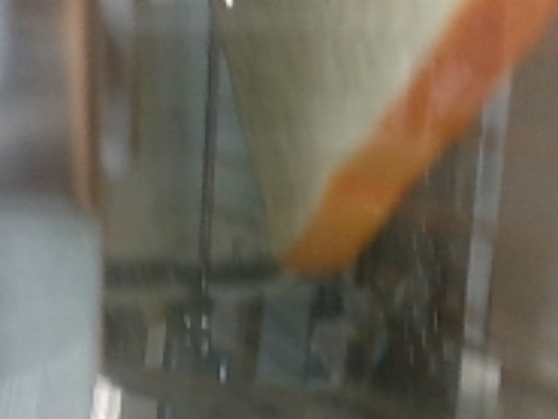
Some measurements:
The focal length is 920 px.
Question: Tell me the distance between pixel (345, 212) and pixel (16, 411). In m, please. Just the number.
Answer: 0.107

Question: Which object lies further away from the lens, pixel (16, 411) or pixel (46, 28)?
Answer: pixel (16, 411)

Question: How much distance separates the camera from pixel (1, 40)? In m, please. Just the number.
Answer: 0.075

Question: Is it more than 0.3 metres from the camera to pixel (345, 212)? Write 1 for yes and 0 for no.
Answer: 0

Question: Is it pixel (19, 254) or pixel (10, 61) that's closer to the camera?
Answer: pixel (10, 61)

